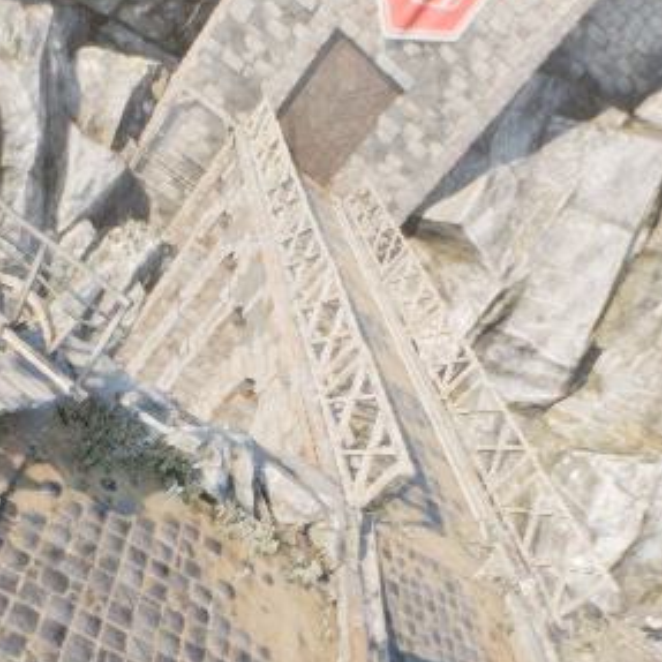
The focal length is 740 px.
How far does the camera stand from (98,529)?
643 cm

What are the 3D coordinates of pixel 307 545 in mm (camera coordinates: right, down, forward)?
(-296, 2630, 8658)

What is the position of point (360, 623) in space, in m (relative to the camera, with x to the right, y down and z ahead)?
(0.32, 3.23, 7.74)

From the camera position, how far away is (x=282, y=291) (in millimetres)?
14882

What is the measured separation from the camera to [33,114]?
22.1 metres

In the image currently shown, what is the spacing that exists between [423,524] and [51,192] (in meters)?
17.8

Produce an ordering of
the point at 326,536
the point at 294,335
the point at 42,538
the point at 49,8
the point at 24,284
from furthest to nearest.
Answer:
the point at 49,8 > the point at 294,335 > the point at 326,536 > the point at 24,284 > the point at 42,538

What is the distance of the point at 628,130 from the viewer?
2974 cm

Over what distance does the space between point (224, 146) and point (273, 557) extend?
19.5 meters

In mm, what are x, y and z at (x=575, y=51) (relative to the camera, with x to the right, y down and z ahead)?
(8476, -9562, 29327)

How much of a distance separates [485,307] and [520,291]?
4.85ft

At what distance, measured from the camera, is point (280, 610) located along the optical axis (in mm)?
7332

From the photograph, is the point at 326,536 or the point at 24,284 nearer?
the point at 24,284

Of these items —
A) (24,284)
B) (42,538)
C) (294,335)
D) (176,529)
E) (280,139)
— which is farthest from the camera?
(280,139)

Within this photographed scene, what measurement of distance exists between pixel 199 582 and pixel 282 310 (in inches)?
319

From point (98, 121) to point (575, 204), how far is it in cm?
1704

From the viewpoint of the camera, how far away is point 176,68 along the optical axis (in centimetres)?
2633

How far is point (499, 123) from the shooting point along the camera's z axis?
94.8 ft

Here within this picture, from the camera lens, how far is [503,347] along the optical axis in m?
28.4

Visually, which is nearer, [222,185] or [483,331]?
[222,185]

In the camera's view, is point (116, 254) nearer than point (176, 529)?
No

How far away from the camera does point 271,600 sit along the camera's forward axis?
24.1ft

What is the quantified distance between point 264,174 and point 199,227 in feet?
9.78
